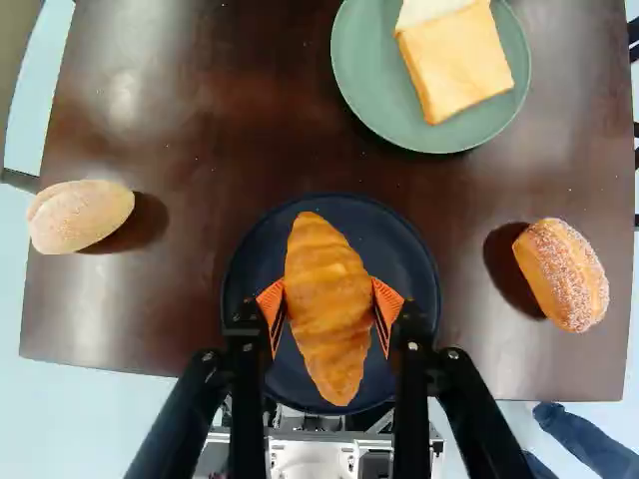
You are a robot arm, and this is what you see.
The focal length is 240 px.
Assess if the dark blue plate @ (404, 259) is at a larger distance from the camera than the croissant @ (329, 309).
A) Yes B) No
A
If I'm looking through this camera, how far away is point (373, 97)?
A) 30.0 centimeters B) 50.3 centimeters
A
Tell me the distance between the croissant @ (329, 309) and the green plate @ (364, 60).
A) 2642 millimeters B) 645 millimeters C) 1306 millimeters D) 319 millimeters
D
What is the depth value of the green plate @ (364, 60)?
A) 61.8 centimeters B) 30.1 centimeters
B
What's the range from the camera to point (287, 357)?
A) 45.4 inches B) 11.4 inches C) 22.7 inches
B
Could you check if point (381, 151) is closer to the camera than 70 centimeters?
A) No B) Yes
B
